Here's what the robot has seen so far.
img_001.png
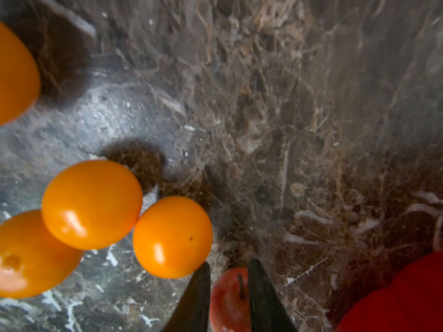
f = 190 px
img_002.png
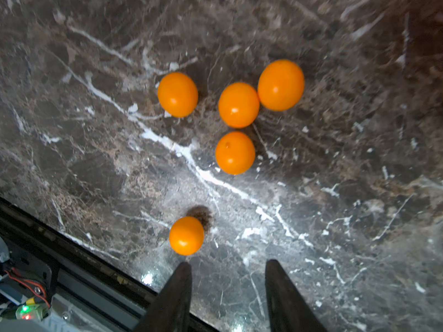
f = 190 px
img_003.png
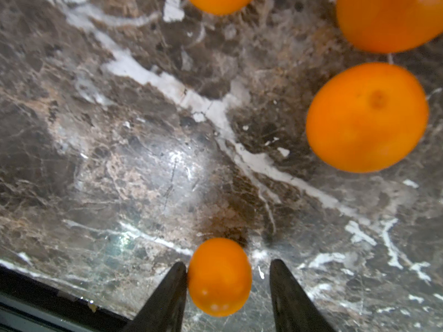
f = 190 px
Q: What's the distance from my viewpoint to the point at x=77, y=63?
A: I'd say 86 mm.
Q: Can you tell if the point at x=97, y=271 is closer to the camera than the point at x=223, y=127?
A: no
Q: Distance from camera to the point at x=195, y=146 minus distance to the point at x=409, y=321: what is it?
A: -20 mm.
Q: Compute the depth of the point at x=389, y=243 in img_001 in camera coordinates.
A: Estimated at 116 mm.
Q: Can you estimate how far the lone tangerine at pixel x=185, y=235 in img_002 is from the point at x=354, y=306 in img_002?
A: Around 168 mm.
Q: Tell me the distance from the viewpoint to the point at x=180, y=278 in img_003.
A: Roughly 84 mm.
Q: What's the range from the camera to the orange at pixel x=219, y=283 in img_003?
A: Its depth is about 83 mm.
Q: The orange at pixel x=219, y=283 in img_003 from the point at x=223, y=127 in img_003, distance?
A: About 65 mm, straight-line.
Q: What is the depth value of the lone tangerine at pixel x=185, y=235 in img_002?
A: About 170 mm from the camera.
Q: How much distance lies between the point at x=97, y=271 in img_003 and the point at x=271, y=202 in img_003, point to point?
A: Around 129 mm.
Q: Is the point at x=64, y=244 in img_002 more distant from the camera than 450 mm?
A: no
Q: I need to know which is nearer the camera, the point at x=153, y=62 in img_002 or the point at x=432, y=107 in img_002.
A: Looks like the point at x=432, y=107 in img_002.
